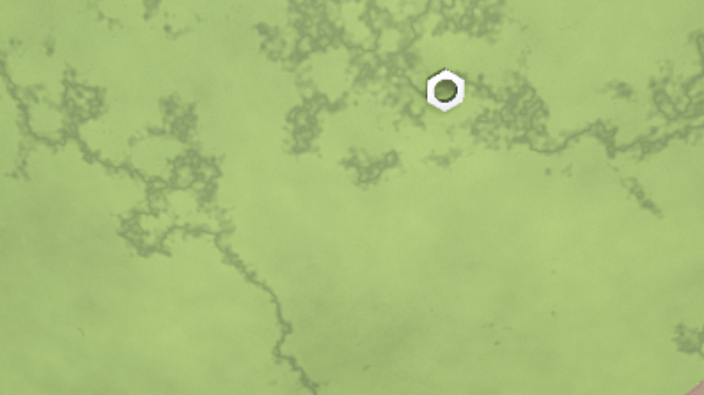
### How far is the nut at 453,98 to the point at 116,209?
roughly 6.9 inches

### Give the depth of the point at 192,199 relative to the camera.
About 12.8 inches.

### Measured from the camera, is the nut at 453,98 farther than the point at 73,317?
No

